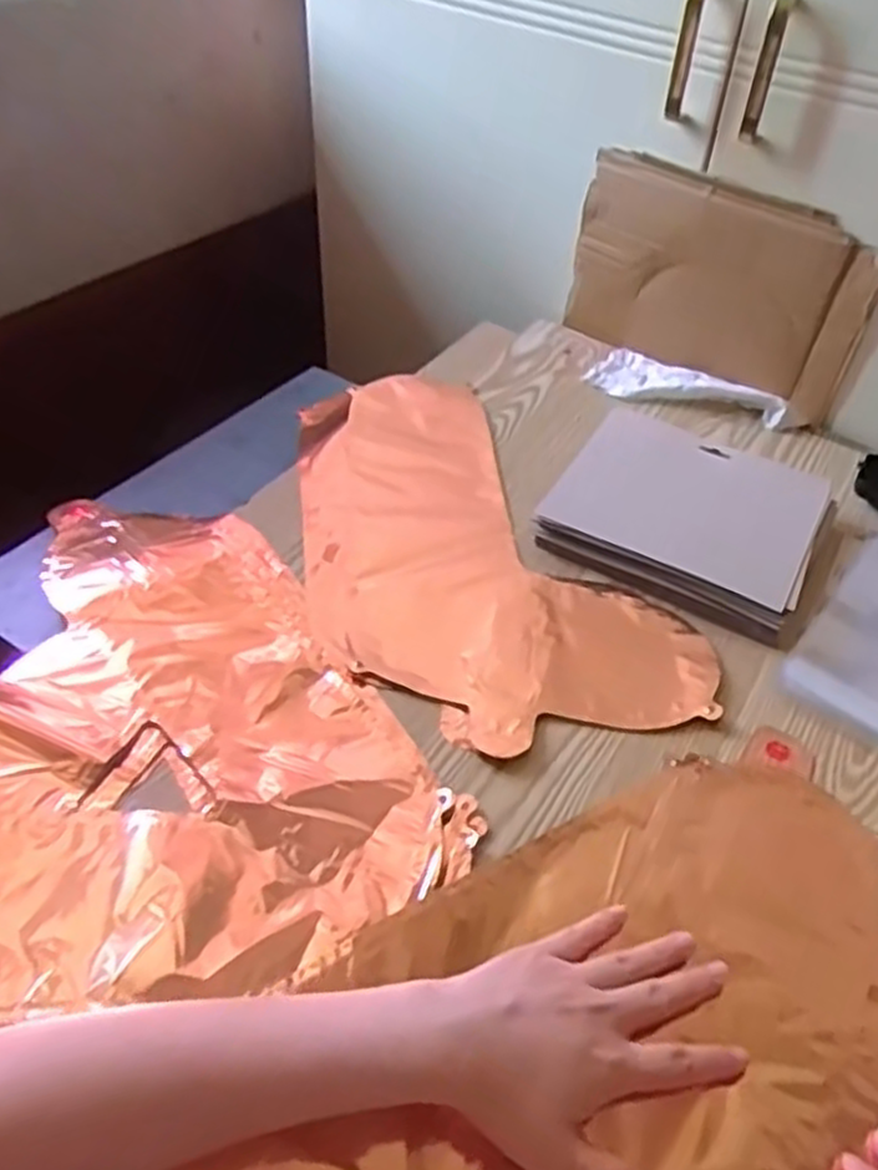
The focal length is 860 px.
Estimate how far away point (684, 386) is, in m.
0.80
